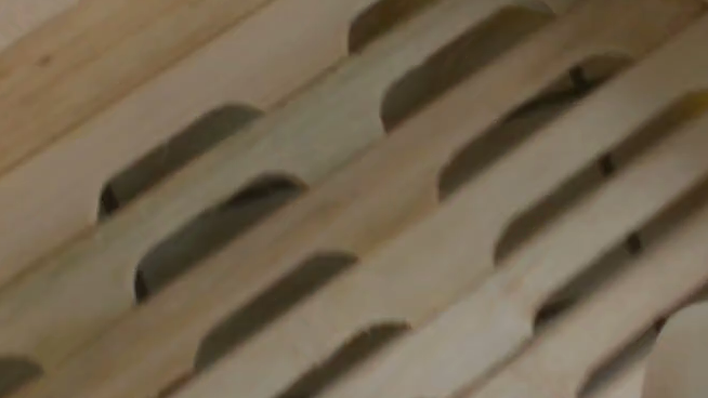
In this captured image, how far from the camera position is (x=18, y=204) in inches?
6.36

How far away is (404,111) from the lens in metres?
0.177

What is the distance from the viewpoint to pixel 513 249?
0.175 metres

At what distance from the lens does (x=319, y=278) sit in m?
0.170

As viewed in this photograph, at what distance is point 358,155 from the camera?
0.172 metres

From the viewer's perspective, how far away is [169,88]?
16.6 centimetres

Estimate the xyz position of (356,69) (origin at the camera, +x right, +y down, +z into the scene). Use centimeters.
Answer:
(0.1, -2.3, 17.3)

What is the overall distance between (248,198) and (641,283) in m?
0.072

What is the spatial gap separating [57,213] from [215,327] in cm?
3.2

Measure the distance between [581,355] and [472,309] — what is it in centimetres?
2.1

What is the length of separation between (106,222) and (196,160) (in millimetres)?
18

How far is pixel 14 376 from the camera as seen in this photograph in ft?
0.531

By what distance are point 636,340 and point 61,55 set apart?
0.111 meters

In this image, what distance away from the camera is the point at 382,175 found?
0.172 meters

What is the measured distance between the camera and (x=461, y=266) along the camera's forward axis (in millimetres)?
172

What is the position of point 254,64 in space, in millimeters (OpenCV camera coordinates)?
(-17, -23, 169)

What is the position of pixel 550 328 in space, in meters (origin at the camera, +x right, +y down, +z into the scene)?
(0.035, 0.023, 0.173)
